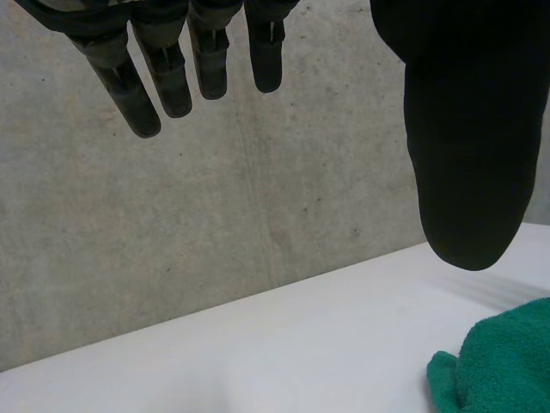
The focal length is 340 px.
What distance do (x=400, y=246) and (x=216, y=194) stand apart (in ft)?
1.54

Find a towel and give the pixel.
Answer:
[503,366]

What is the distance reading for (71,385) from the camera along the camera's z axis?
50.9cm

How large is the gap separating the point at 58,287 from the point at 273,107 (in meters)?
0.54

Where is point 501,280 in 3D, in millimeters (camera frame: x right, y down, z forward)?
(381, 120, 565)

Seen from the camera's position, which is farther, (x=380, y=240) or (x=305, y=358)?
(x=380, y=240)

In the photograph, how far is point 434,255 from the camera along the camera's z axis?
737mm

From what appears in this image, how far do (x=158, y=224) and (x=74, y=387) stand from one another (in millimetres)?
295

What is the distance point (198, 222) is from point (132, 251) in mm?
137

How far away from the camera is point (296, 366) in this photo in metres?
0.45

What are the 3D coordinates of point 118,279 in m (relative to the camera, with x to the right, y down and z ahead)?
(-0.303, 0.134, 0.645)

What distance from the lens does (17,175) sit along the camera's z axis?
58.2 centimetres

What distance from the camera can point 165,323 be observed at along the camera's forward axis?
66.5 centimetres

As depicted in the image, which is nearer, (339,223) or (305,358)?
(305,358)

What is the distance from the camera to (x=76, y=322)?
0.63 meters

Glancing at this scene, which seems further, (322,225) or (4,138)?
(322,225)

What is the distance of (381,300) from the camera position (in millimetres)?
578

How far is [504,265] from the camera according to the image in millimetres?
615
